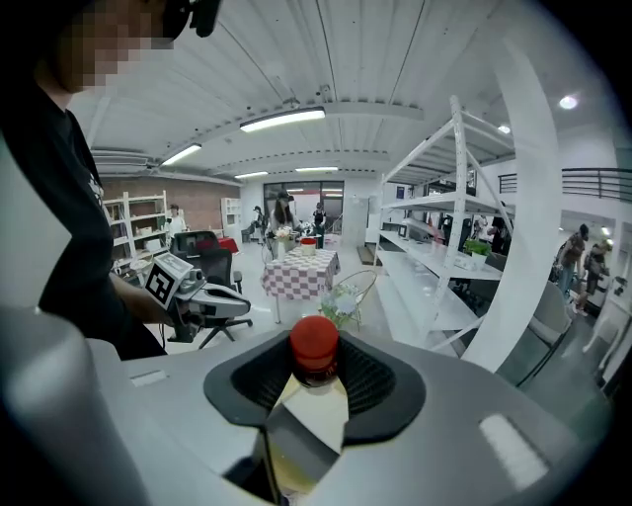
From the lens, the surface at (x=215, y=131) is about 1915 mm away.
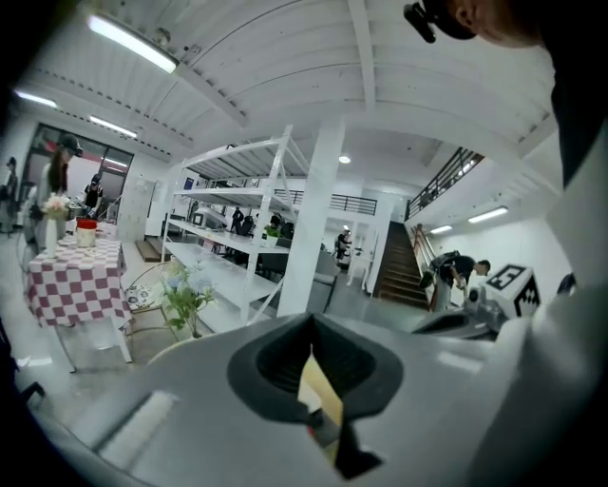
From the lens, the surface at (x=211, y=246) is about 3838 mm away.
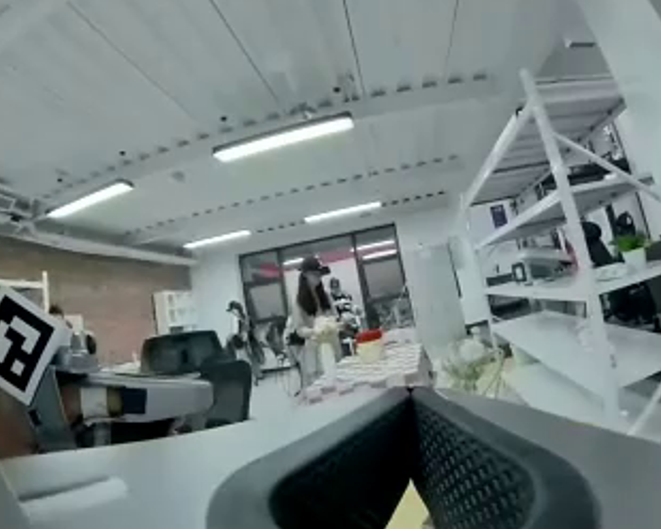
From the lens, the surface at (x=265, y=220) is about 4974 mm away.
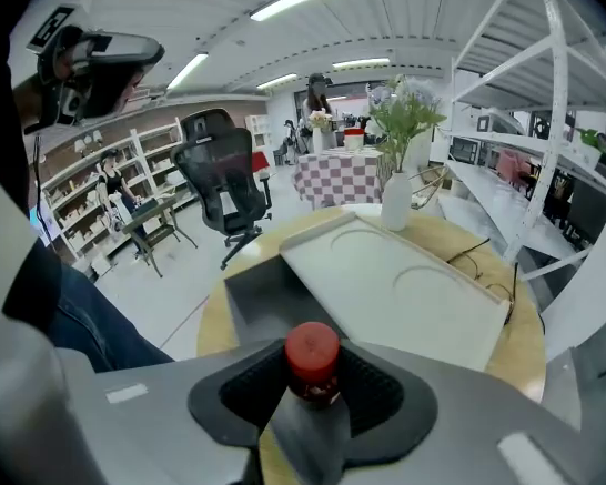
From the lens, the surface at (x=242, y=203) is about 1179 mm away.
